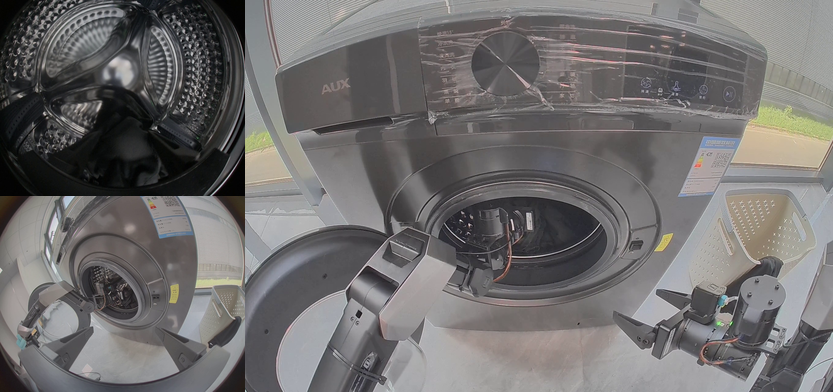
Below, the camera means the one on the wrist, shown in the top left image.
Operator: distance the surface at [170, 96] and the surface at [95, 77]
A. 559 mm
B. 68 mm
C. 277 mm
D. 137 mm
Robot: C
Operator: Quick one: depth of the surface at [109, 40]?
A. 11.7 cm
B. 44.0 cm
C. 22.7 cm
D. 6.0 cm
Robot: A
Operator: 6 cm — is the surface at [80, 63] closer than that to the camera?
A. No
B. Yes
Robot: A
